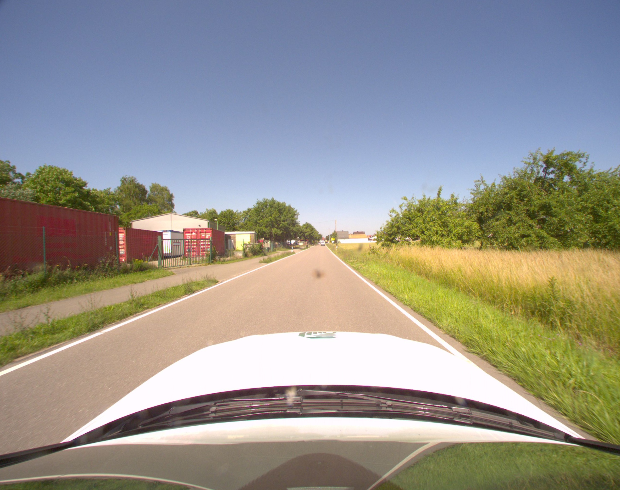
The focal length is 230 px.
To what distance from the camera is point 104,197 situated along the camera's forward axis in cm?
4759

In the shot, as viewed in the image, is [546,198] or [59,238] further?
[546,198]

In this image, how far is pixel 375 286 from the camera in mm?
8339

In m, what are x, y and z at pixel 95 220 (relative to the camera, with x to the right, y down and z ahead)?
(-9.97, -1.05, 10.55)

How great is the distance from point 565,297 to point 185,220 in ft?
111

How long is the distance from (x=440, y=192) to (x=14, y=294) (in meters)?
21.7

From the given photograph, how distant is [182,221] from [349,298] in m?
30.2

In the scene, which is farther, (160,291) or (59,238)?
(59,238)

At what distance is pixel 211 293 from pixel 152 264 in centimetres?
876

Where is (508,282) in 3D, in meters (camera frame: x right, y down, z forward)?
(4.47, 0.89, 5.34)

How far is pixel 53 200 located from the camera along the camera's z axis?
120ft

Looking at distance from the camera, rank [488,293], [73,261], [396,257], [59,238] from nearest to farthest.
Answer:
1. [488,293]
2. [59,238]
3. [73,261]
4. [396,257]

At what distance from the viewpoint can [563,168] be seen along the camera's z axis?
1601 centimetres

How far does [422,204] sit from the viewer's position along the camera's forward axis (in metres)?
17.4

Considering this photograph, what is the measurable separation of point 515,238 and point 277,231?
46850 mm

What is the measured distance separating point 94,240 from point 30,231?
261 centimetres

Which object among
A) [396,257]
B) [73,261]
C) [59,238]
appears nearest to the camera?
[59,238]

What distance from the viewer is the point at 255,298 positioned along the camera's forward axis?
6.56 meters

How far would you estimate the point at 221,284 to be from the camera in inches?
359

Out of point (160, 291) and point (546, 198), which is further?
point (546, 198)

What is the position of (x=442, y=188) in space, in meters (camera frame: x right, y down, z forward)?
(9.66, -4.12, 17.54)

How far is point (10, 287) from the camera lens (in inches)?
260

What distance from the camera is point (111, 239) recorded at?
1143cm
